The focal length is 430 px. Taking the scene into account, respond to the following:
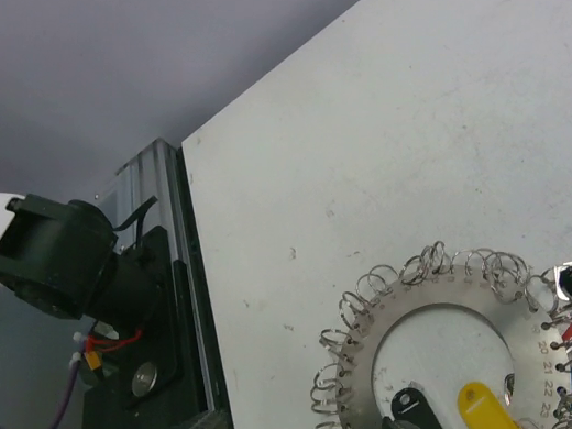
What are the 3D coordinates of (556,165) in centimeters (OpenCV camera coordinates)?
(17.5, -3.2, 27.3)

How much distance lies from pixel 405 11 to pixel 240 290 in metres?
0.35

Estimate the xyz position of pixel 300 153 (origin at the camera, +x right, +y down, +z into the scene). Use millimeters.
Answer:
(15, -62, 442)

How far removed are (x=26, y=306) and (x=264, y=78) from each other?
1.420ft

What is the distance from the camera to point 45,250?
32.7 cm

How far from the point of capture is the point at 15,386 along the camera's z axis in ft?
1.58

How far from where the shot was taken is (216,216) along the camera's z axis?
1.536ft

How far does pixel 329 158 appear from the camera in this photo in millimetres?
411

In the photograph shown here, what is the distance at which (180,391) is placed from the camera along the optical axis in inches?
13.62

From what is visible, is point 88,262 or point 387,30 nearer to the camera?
point 88,262

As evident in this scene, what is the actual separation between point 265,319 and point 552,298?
0.669ft

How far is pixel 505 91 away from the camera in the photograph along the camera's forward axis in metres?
0.33

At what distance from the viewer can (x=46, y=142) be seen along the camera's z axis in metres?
0.61

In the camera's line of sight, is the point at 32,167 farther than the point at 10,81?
Yes

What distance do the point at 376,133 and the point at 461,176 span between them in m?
0.10

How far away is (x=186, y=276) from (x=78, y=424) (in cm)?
16.2

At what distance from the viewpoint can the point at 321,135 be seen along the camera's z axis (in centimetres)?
43.9

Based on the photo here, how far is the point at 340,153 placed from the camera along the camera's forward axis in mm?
406

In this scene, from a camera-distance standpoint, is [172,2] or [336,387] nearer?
[336,387]

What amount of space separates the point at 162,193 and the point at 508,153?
1.309ft

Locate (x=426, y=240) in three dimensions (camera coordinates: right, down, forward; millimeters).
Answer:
(99, 18, 300)

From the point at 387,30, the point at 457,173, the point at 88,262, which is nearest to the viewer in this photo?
the point at 457,173

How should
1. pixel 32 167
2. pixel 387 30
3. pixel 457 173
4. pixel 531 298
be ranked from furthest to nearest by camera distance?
pixel 32 167 → pixel 387 30 → pixel 457 173 → pixel 531 298
